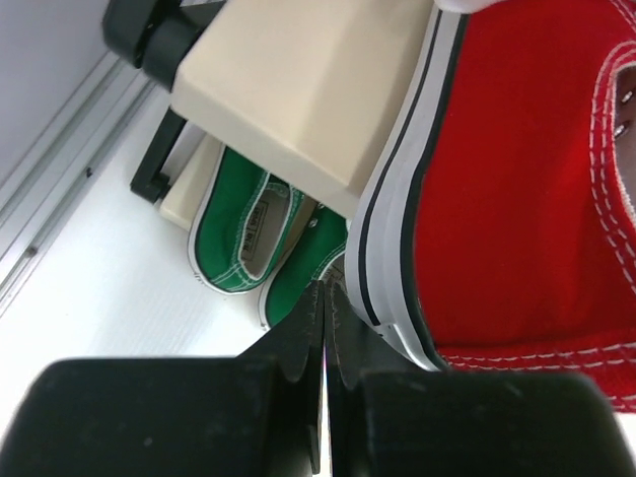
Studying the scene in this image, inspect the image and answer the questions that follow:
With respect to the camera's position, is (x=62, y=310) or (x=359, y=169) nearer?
(x=359, y=169)

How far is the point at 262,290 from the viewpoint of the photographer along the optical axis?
1.012 ft

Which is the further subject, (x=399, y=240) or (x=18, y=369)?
(x=18, y=369)

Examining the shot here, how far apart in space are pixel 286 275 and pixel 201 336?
0.10 metres

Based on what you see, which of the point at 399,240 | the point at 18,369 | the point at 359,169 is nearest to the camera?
the point at 399,240

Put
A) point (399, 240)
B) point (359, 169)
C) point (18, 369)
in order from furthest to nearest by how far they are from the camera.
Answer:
point (18, 369), point (359, 169), point (399, 240)

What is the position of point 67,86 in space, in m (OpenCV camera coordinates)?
(-0.209, -0.126, 0.329)

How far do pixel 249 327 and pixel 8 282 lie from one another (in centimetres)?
18.2

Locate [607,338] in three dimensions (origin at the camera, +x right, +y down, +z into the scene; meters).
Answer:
(0.075, 0.026, 0.101)

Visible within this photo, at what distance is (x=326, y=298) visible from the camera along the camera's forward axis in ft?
0.40

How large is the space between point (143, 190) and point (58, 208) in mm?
70

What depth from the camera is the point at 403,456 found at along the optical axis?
0.03m

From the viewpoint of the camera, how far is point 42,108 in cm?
31.7

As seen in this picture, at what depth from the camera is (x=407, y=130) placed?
122 mm

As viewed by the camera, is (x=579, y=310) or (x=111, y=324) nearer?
(x=579, y=310)

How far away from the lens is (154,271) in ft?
1.06

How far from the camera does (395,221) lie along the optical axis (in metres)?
0.11

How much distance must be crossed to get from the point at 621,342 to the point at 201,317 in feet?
0.97

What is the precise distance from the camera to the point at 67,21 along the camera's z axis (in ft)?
1.00

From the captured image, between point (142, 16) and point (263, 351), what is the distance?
10.4 centimetres

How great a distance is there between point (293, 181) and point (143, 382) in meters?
0.11

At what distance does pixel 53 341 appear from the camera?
0.29m

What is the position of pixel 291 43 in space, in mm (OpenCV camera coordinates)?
(-9, -66, 133)
